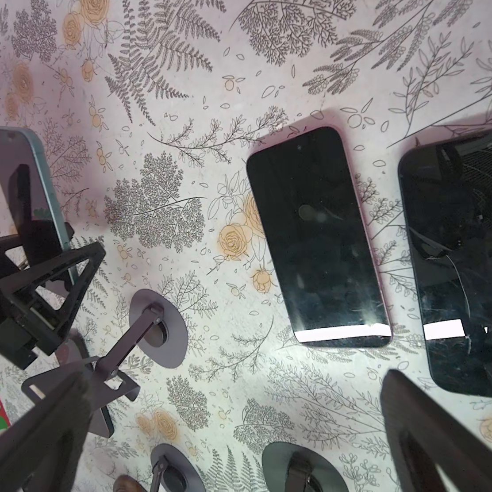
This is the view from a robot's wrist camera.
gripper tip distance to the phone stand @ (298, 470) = 23.5 centimeters
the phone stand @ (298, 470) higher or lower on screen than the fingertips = lower
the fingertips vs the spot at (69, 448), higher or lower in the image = higher
